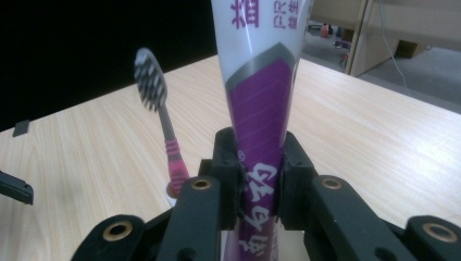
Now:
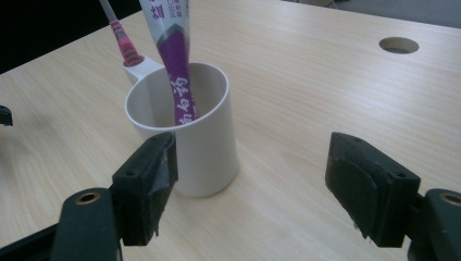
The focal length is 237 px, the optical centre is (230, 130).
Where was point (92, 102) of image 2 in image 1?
[124, 178]
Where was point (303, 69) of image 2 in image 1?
[385, 191]
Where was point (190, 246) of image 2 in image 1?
out of view
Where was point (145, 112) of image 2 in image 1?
out of view
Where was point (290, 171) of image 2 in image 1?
out of view
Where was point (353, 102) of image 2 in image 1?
out of view
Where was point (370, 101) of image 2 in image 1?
out of view
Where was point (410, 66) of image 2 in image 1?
out of view
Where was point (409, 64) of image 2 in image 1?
out of view
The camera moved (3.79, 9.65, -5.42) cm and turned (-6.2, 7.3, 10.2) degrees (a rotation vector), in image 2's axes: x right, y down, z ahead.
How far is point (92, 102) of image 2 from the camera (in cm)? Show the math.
Match in image 1: (124, 178)
Lens distortion: small
Without the rotation = (124, 178) rotated by (6.2, -7.3, -10.2) degrees = (97, 176)
Shift in y = 176 − 102 = 74 px
Pixels from centre = 176 − 130 = 46 px
Depth = (focal length × move down − pixels from centre × move ahead) ÷ shift = (237 × 9.65 − 46 × (-5.42)) ÷ 74 = (2287.05 − (-249.32)) ÷ 74 = 2536.37 ÷ 74 = 34.3 cm
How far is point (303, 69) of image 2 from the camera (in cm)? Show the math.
Match in image 1: (385, 191)
Lens distortion: small
Without the rotation = (385, 191) rotated by (6.2, -7.3, -10.2) degrees = (348, 138)
Shift in y = 138 − 69 = 69 px
Pixels from centre = 138 − 130 = 8 px
Depth = (focal length × move down − pixels from centre × move ahead) ÷ shift = (237 × 9.65 − 8 × (-5.42)) ÷ 69 = (2287.05 − (-43.36)) ÷ 69 = 2330.41 ÷ 69 = 33.8 cm
